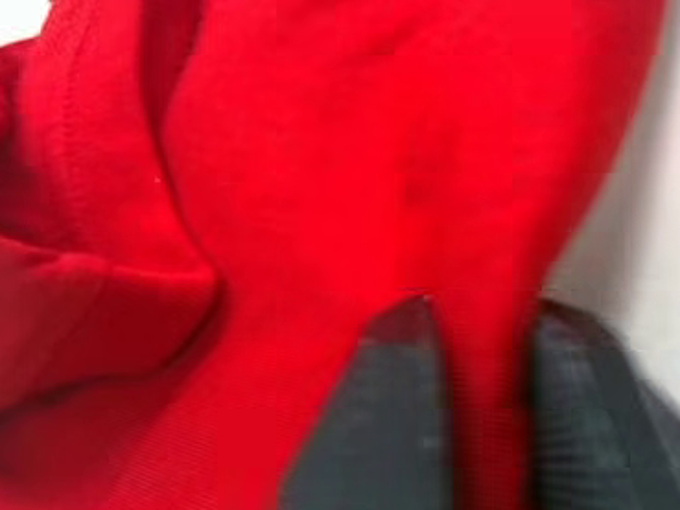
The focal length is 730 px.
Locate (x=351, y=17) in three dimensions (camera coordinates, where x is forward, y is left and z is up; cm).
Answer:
(15.0, -0.2, 4.9)

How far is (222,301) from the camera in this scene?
13.4cm

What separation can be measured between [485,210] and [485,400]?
2.9cm

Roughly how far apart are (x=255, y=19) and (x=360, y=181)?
51 mm

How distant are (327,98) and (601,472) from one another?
100 mm

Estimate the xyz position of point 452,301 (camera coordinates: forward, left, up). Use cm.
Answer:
(8.8, -1.4, -0.6)

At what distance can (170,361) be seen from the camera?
0.440ft

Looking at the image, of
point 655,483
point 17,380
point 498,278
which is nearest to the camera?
point 655,483

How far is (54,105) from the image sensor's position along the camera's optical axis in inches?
5.95

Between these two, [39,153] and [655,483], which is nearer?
[655,483]

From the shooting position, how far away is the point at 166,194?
0.482 ft

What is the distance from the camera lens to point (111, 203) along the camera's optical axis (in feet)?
0.479

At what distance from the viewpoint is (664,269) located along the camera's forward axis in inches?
3.91

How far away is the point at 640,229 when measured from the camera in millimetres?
102

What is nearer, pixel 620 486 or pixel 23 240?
pixel 620 486

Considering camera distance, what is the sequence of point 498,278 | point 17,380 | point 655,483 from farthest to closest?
point 17,380
point 498,278
point 655,483

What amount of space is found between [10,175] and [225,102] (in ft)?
0.148

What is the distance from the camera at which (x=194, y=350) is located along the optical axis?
5.21 inches

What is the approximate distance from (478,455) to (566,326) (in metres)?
0.016

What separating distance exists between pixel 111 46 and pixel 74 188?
3.3 cm

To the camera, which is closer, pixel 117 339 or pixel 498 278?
pixel 498 278

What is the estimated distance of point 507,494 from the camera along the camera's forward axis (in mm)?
73

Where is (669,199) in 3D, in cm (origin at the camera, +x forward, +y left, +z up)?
(10.5, -4.9, 0.8)
